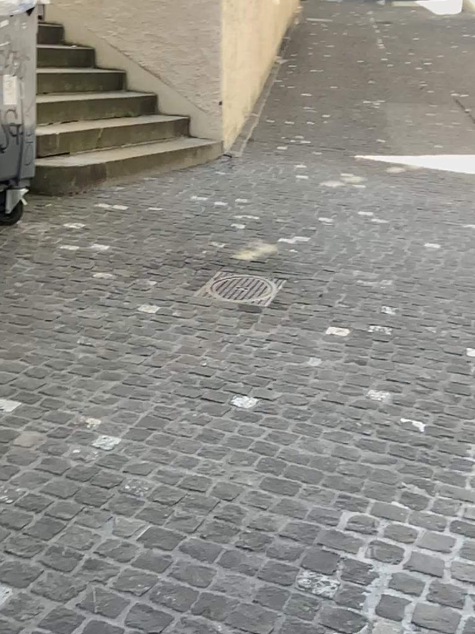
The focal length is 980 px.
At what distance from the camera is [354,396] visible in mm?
3565

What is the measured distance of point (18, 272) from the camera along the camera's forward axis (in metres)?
4.79

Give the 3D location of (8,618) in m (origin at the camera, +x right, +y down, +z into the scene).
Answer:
(-0.51, 0.67, 2.13)

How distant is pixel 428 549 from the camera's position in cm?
257

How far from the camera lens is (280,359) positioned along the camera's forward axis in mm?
3869

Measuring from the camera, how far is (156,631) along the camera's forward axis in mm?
2134

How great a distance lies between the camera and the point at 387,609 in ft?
7.52

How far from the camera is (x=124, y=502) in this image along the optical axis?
8.76 feet

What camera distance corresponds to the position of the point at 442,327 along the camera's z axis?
176 inches

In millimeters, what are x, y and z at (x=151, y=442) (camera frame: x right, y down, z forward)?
(-267, 393, 3048)

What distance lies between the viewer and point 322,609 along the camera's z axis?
227 centimetres

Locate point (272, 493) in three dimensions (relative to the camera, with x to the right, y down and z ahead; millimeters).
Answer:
(99, 506, 2795)
